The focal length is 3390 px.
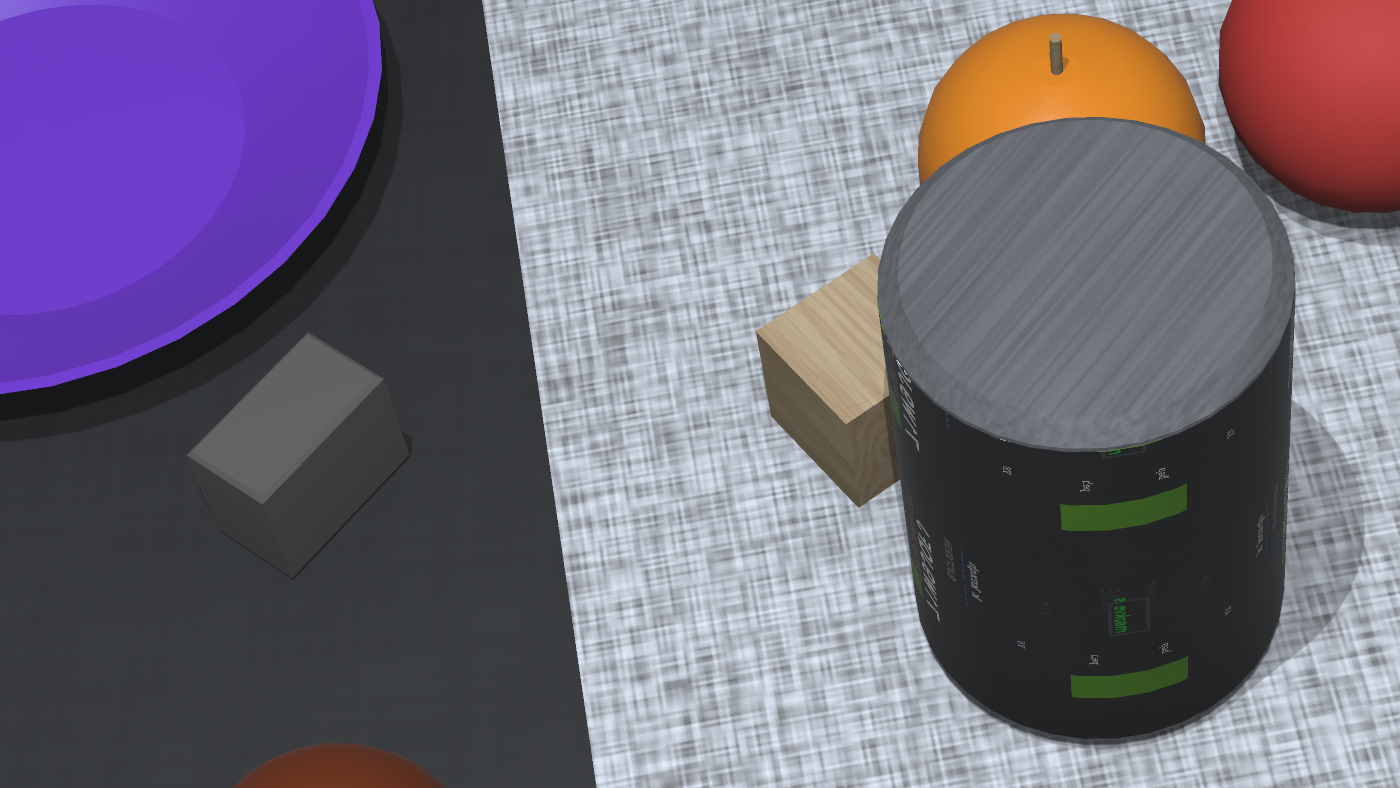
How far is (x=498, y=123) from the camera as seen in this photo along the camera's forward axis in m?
0.781

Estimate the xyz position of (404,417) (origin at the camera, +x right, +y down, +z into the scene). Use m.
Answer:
(-0.064, 0.005, 0.735)

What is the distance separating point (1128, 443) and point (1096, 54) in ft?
0.465

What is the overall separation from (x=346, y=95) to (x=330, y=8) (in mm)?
28

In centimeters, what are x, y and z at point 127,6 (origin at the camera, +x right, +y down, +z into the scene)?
(-13.7, -9.3, 81.1)

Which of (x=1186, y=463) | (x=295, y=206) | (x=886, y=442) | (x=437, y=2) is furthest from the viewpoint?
(x=437, y=2)

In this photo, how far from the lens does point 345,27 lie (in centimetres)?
77.6

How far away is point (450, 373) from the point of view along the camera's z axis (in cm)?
74.1

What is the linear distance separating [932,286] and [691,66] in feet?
0.643

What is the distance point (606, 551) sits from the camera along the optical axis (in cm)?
70.9

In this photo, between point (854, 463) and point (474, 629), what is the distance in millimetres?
86

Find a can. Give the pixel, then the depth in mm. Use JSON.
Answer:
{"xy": [1092, 421], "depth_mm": 581}

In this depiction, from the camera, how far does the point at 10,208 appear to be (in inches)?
30.64

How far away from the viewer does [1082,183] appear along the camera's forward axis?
610 millimetres

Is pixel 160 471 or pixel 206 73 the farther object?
pixel 206 73

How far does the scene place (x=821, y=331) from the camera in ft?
2.285

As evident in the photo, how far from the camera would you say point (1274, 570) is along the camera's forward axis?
0.652 metres

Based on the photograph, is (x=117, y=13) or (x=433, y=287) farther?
(x=117, y=13)
